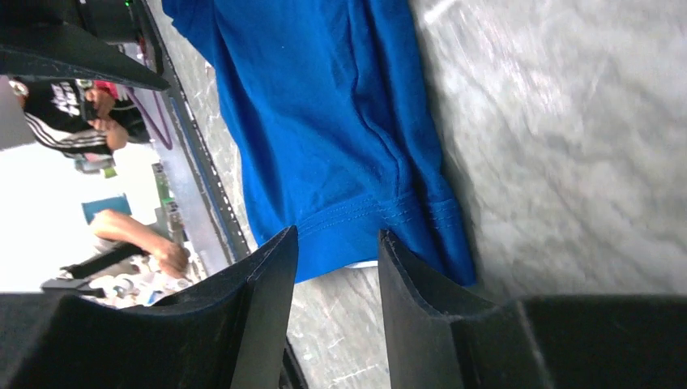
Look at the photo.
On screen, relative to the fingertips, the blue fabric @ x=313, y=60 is higher.
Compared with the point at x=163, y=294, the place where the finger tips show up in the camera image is higher.
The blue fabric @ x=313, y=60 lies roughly 0.076 metres from the fingertips.
